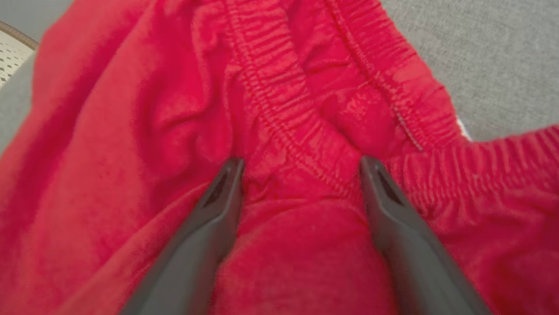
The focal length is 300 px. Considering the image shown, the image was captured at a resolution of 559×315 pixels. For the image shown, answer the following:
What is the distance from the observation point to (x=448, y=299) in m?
0.06

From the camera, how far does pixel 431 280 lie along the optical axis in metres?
0.06

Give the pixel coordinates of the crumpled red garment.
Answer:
[123, 119]

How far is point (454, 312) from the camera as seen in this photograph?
5.4 cm

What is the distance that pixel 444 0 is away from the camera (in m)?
0.11

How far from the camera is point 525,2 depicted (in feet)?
0.35
